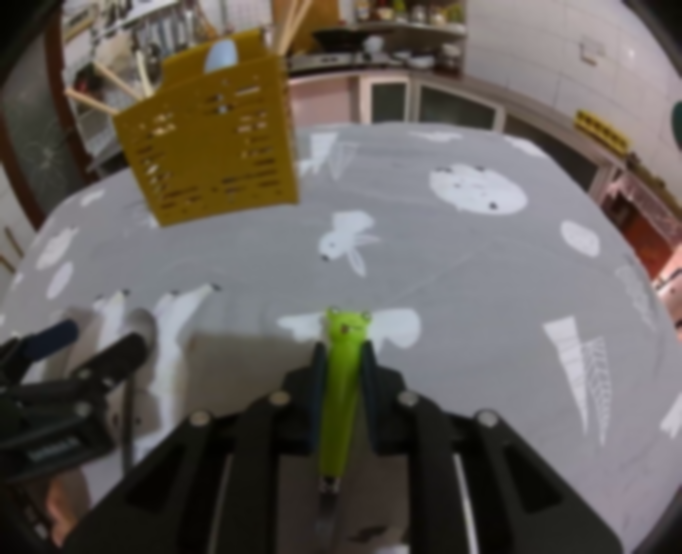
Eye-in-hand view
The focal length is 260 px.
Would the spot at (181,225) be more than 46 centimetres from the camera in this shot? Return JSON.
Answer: {"answer": false}
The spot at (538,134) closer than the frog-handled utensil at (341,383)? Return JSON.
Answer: {"answer": false}
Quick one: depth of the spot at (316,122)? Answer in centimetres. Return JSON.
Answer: {"answer_cm": 107.2}
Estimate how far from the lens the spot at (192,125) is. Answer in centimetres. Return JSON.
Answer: {"answer_cm": 15.5}
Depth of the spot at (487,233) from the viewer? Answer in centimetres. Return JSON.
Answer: {"answer_cm": 19.1}
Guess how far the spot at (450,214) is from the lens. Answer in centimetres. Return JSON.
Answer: {"answer_cm": 20.6}
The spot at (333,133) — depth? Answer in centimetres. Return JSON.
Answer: {"answer_cm": 31.7}
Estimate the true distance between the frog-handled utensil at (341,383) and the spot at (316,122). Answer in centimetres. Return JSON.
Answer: {"answer_cm": 125.0}
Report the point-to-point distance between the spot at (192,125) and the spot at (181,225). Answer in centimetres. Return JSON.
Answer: {"answer_cm": 10.2}
